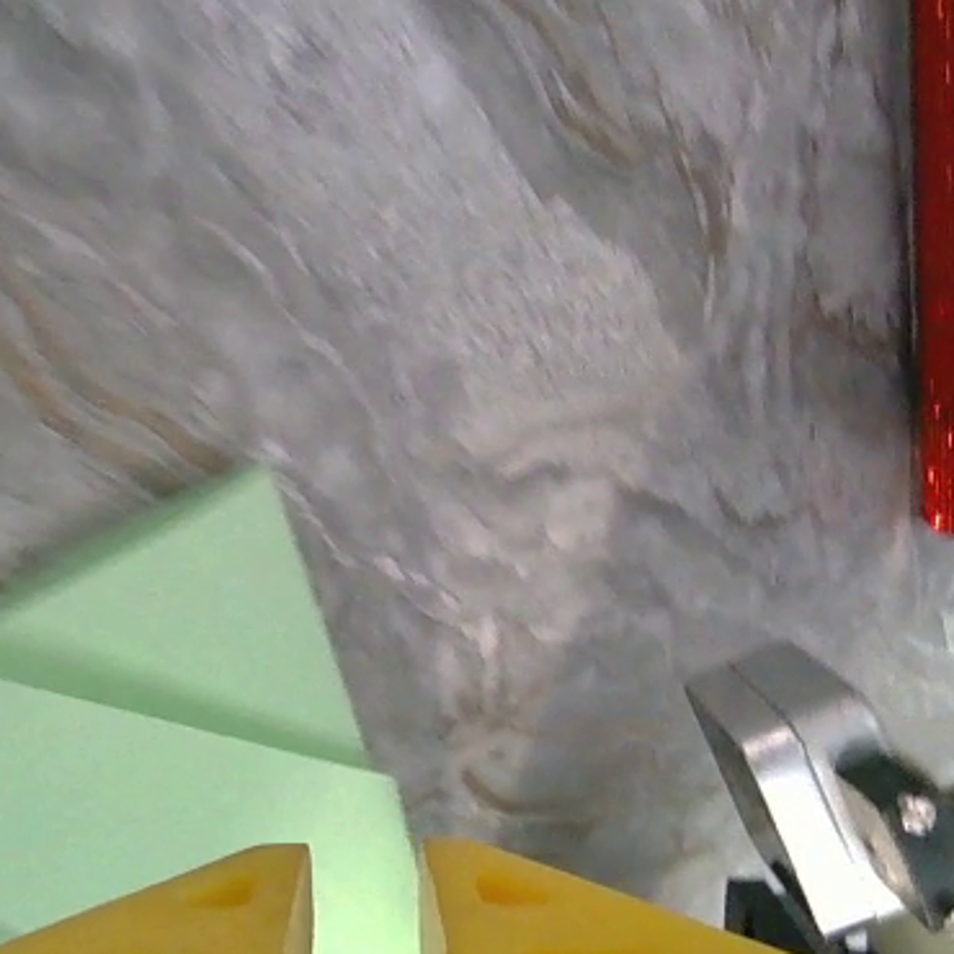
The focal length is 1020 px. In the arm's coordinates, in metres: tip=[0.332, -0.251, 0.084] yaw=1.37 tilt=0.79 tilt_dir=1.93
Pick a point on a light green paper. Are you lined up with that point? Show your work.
Light green paper: at (37, 803)
Spot straight below the gripper: (62, 742)
Offset right in the image ≈ -0.004 m
Offset up in the image ≈ -0.008 m
Image right, in the arm's axes = (cos(yaw), sin(yaw)) = (cos(1.37), sin(1.37)) = (0.199, 0.980)
Image up, in the arm's axes = (-sin(yaw), cos(yaw)) = (-0.980, 0.199)
Move = offset right × image right + offset up × image up = -0.004 × (0.199, 0.980) + (-0.008) × (-0.980, 0.199) = (0.007, -0.006) m
New position = tip + move = (0.332, -0.251) + (0.007, -0.006) = (0.339, -0.257) m
Length of the move = √(0.007² + (-0.006)²) = 0.009 m
Lined up (within 0.02 m)? 0.009 < 0.02, so yes
